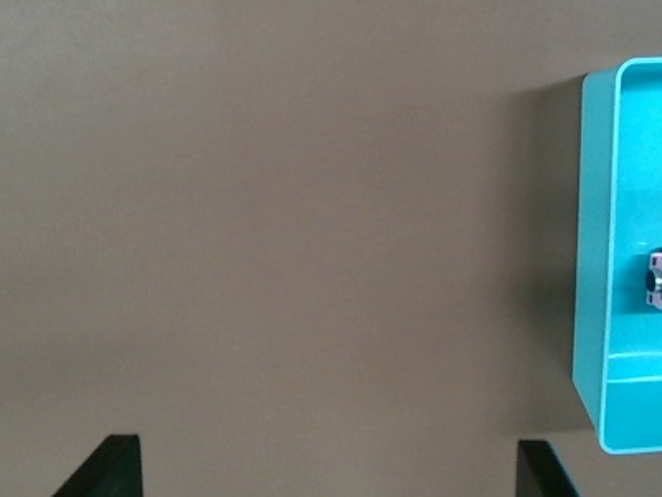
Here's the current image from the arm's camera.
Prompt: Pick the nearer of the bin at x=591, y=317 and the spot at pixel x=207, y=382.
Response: bin at x=591, y=317

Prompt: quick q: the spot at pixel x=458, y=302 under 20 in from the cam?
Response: No.

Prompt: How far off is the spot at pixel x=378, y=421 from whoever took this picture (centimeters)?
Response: 63.5

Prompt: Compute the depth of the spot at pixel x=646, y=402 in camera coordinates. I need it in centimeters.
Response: 58.4

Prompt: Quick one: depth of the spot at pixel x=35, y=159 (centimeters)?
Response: 57.9

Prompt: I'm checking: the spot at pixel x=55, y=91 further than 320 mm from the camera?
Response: Yes.

